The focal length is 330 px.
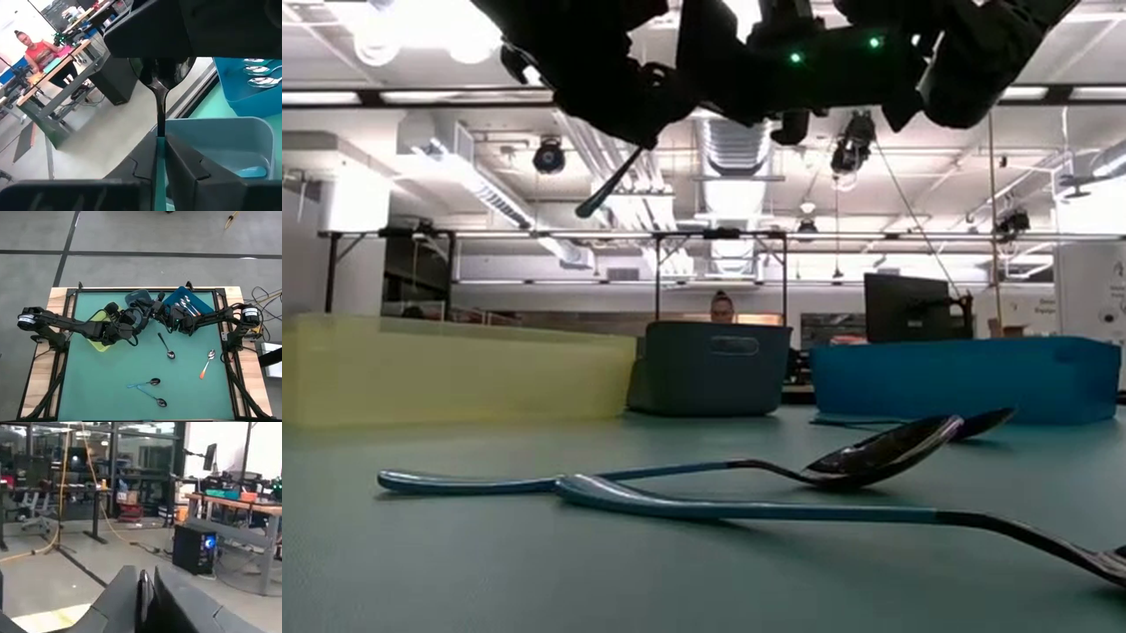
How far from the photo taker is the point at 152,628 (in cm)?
9.1

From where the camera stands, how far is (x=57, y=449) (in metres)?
4.412

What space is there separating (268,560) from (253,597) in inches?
16.77

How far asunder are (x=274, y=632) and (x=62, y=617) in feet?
6.978

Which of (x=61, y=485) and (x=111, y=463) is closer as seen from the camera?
(x=61, y=485)

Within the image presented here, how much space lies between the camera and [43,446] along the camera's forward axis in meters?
4.311

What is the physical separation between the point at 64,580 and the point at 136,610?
3096mm

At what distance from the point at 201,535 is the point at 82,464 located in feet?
6.993

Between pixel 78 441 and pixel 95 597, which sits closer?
pixel 95 597

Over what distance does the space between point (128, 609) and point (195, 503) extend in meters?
3.980

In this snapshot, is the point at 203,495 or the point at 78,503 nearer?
the point at 203,495

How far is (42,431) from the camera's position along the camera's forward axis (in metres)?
4.282

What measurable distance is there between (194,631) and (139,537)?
466.8cm

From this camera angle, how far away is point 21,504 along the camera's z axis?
417.3 cm

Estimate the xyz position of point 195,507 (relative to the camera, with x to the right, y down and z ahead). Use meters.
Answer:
(0.640, -0.237, 3.981)

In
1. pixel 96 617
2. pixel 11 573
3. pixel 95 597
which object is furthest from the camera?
pixel 11 573

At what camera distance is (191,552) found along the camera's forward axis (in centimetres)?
353.8

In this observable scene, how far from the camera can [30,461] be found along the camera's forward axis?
12.759 feet

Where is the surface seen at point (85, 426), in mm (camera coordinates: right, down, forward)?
(-801, -1443, 4621)

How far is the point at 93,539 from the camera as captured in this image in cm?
447.2

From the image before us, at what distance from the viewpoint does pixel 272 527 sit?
3130 mm

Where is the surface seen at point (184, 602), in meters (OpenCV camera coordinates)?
(0.010, 0.018, 0.079)

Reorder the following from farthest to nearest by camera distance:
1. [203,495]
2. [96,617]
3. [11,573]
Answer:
[203,495] → [11,573] → [96,617]
